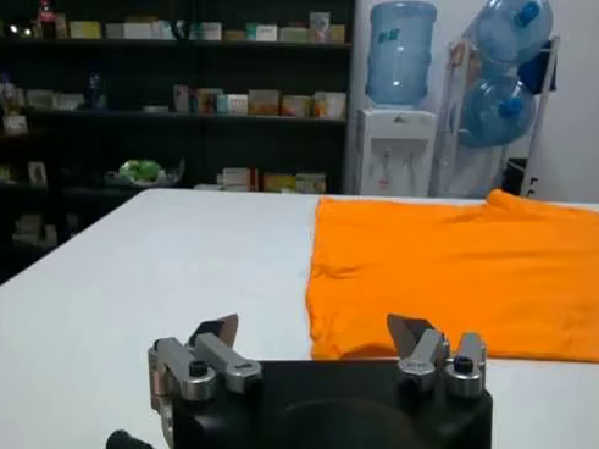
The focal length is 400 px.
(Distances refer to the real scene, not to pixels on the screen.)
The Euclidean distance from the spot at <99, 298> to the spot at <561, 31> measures 87.0 inches.
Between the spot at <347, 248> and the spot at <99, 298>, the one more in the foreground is the spot at <99, 298>.
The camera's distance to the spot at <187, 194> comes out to 30.3 inches.
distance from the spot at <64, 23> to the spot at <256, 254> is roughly 74.7 inches
